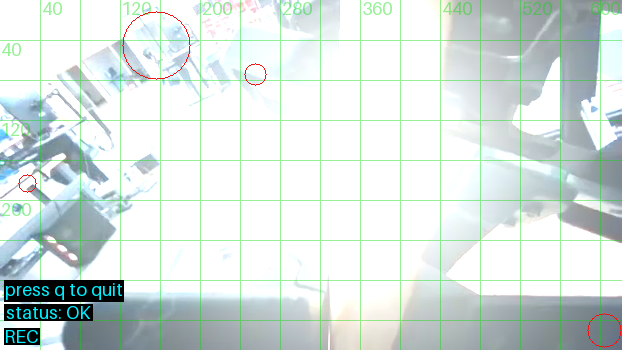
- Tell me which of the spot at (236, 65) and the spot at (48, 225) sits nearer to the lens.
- The spot at (236, 65)
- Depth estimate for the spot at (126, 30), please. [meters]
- 4.88 metres
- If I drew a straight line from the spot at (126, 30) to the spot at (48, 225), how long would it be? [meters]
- 3.49 metres
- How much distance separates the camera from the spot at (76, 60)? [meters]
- 4.62 metres
